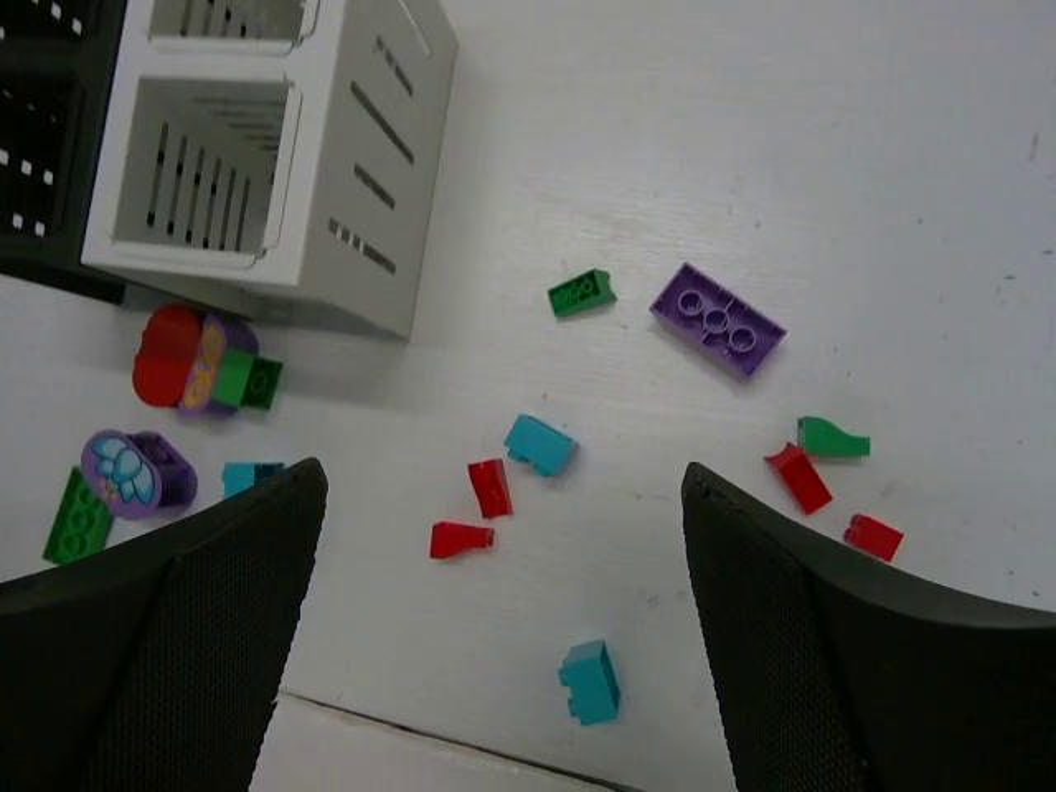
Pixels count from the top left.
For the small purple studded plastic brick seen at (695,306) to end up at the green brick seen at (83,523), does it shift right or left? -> left
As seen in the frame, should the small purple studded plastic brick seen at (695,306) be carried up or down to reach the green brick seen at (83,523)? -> down
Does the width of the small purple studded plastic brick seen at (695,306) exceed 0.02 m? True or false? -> true
